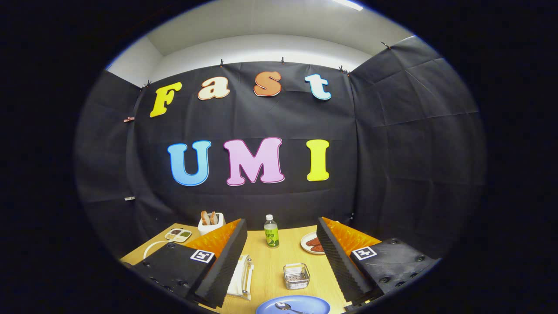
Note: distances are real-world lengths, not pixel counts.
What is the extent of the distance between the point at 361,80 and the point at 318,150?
77.3 cm

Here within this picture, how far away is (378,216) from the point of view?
29.54 inches

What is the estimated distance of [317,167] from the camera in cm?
88.7

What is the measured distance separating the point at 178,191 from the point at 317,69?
143.4 cm

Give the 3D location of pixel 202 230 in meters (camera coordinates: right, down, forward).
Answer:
(-0.339, 0.323, 0.466)

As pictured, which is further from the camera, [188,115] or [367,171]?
[367,171]

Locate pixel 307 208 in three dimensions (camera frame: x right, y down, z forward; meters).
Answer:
(0.157, 0.340, 0.873)

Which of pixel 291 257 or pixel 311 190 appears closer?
pixel 291 257

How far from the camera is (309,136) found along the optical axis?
0.877 m

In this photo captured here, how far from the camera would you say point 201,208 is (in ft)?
2.406

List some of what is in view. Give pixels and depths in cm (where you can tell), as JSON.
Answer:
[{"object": "divided tray", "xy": [178, 234], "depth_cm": 53.6}, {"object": "small wire basket", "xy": [297, 275]}, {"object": "wooden table", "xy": [270, 271]}, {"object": "bottle", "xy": [270, 231], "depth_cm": 53.6}, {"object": "white container", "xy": [211, 223], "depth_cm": 54.7}, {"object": "dish rack", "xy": [241, 278]}]

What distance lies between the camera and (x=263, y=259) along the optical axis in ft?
1.541

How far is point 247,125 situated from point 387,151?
88.2 cm

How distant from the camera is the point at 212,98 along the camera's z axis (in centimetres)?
73.9

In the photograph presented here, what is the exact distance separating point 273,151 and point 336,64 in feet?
3.776

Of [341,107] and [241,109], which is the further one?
[341,107]

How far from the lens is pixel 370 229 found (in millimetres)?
793

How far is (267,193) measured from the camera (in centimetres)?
81.7
